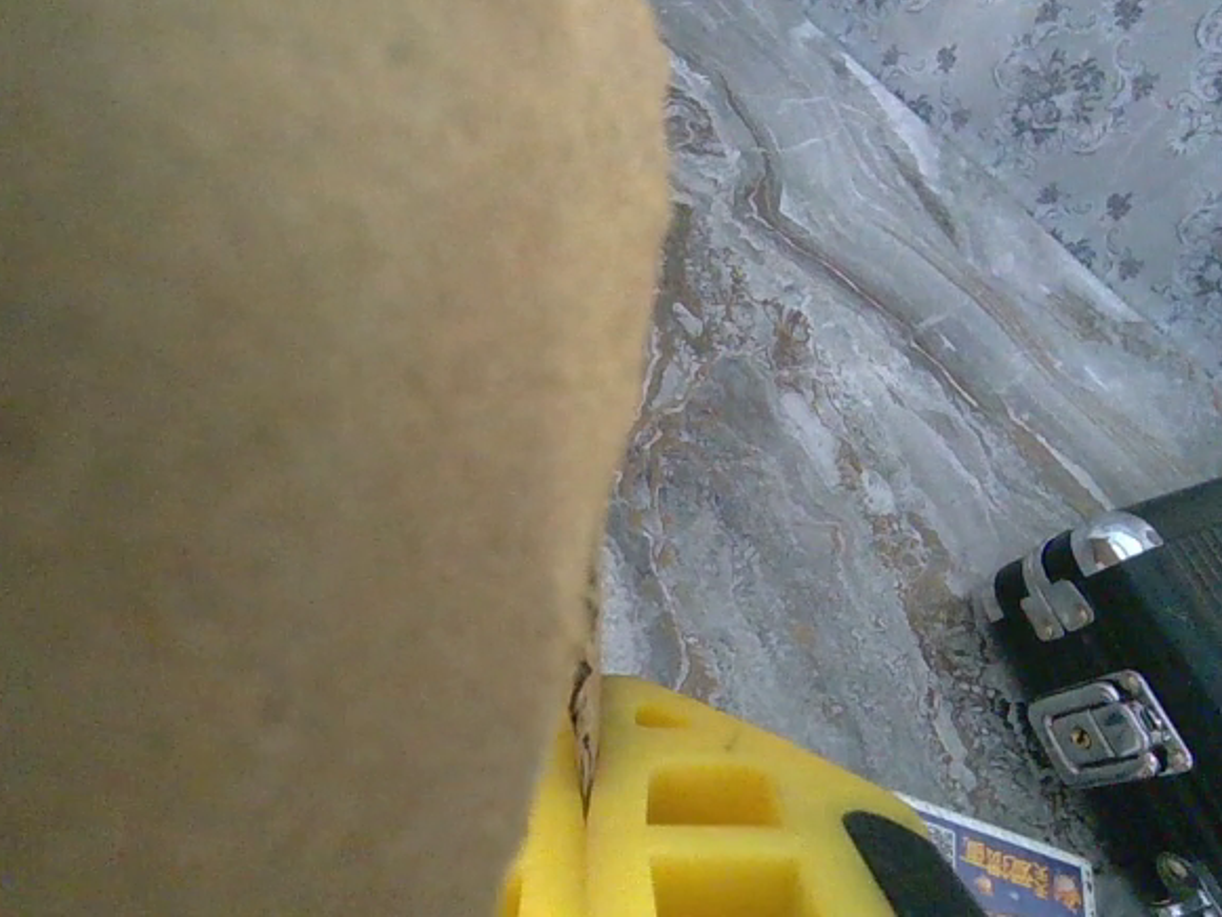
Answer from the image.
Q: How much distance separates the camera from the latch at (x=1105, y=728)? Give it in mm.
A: About 221 millimetres.
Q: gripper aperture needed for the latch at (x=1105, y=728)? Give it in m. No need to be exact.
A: roughly 0.03 metres
